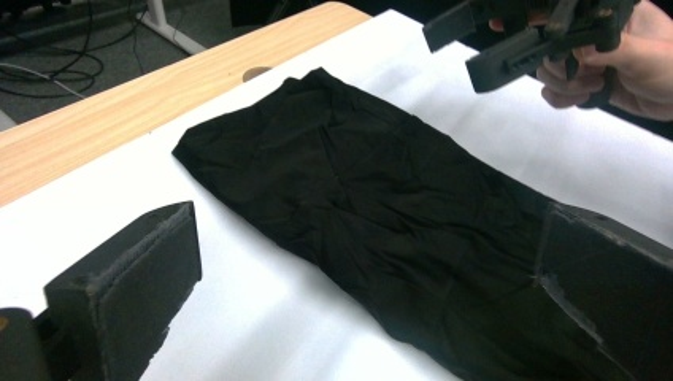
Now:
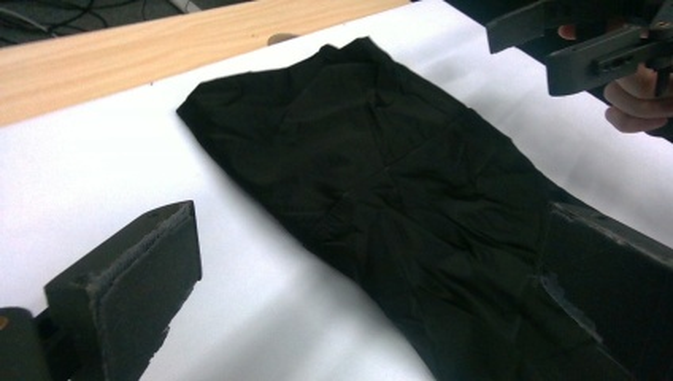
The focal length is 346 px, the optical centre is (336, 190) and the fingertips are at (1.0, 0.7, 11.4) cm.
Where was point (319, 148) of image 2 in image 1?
[284, 168]
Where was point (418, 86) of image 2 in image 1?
[366, 102]
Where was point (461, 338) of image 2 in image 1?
[399, 299]
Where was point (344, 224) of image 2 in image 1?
[304, 225]
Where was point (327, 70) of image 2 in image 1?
[290, 100]
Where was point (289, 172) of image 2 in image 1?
[262, 190]
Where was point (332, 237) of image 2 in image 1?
[296, 235]
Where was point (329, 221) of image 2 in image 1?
[293, 224]
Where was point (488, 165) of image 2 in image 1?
[430, 161]
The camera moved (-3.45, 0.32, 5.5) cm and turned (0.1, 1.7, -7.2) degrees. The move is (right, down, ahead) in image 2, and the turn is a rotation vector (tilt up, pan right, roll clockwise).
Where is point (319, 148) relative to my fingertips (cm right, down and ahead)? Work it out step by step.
Same point in image 1: (284, 168)
Lens distortion: small
With the camera's turn undone = (284, 168) rotated by (-0.1, -1.7, 7.2) degrees = (277, 161)
Parallax in x = 277 - 319 = -42 px
Pixels from centre = 277 - 336 = -59 px
Depth = (focal length · move right - pixels from centre · move ahead) / parallax = (346 · (-3.45) - (-59) · 5.5) / (-42) = (-1193.7 - (-324.5)) / (-42) = -869.2 / (-42) = 20.7 cm
Right of the camera = (x - centre x) · depth / focal length = (319 - 336) · 20.7 / 346 = -1.0 cm
Down from the camera = (y - centre y) · depth / focal length = (148 - 190) · 20.7 / 346 = -2.5 cm
From the fingertips = (right, down, depth) - fingertips = (-1.0, -2.5, 20.7) - (1.0, 0.7, 11.4) = (-2.0, -3.2, 9.3) cm
Would the fingertips close on that exact spot? no
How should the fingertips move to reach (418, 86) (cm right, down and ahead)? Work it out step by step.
Same point in image 1: (366, 102)
Lens distortion: small
With the camera's turn undone = (366, 102) rotated by (-0.1, -1.7, 7.2) degrees = (366, 107)
Parallax in x = 366 - 418 = -52 px
Pixels from centre = 366 - 336 = 30 px
Depth = (focal length · move right - pixels from centre · move ahead) / parallax = (346 · (-3.45) - 30 · 5.5) / (-52) = (-1193.7 - 165) / (-52) = -1358.7 / (-52) = 26.1 cm
Right of the camera = (x - centre x) · depth / focal length = (418 - 336) · 26.1 / 346 = 6.2 cm
Down from the camera = (y - centre y) · depth / focal length = (86 - 190) · 26.1 / 346 = -7.8 cm
From the fingertips = (right, down, depth) - fingertips = (6.2, -7.8, 26.1) - (1.0, 0.7, 11.4) = (5.2, -8.5, 14.7) cm
Would the fingertips close on that exact spot? no
